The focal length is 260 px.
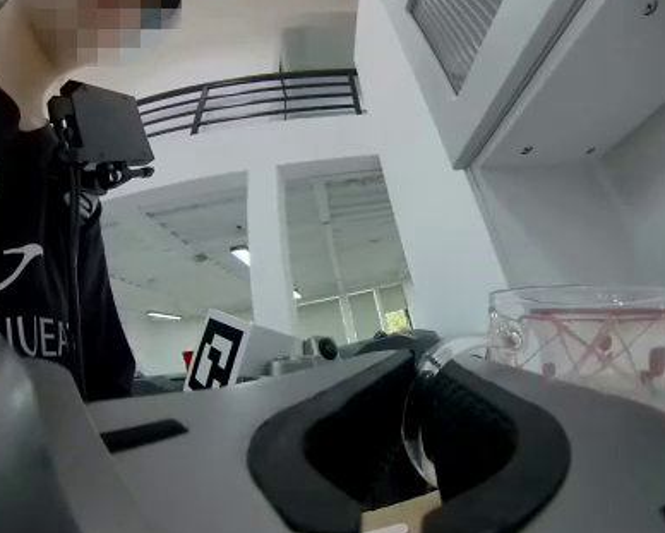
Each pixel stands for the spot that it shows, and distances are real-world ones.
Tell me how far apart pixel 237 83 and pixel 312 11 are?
55.58 inches

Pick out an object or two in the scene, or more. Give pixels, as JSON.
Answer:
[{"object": "cup", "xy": [595, 345]}]

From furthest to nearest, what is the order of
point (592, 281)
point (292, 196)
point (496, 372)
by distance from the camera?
1. point (292, 196)
2. point (592, 281)
3. point (496, 372)

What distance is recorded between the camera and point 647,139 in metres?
0.147

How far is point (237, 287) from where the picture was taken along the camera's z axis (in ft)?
16.545

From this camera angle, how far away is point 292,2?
91.80 inches

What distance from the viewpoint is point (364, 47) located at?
5.514 ft

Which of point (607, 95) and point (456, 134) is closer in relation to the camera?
point (607, 95)

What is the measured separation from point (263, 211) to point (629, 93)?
6.117 feet

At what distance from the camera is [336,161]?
192.2 cm

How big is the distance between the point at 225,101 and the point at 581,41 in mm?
3076

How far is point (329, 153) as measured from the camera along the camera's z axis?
189.6 centimetres

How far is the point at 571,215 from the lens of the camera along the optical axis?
0.225 meters

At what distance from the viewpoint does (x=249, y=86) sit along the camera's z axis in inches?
97.03

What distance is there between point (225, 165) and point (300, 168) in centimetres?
56.7

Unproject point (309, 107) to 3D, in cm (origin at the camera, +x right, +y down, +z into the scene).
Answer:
(-30.6, -153.7, 232.8)

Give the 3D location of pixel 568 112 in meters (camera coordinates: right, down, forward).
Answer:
(0.216, -0.145, 0.149)

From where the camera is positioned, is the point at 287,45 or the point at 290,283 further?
the point at 287,45
